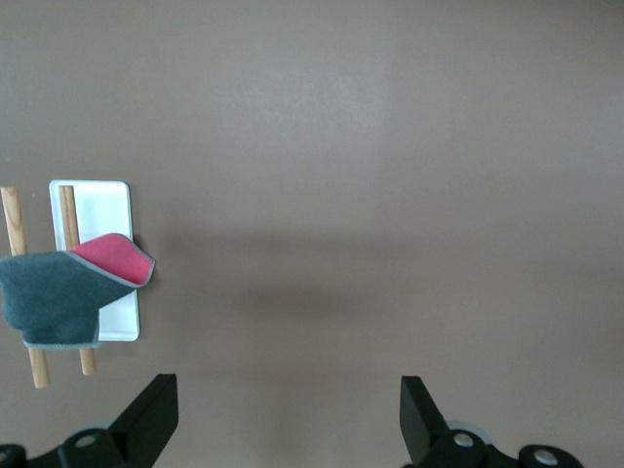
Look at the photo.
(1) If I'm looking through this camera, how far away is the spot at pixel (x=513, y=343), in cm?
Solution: 60 centimetres
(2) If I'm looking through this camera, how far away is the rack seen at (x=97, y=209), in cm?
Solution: 53 centimetres
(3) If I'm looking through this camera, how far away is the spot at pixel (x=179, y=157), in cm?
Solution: 52 centimetres
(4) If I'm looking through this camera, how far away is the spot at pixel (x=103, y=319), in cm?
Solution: 56 centimetres
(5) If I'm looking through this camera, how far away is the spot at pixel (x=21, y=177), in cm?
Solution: 52 centimetres
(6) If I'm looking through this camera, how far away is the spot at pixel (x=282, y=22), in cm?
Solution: 50 centimetres
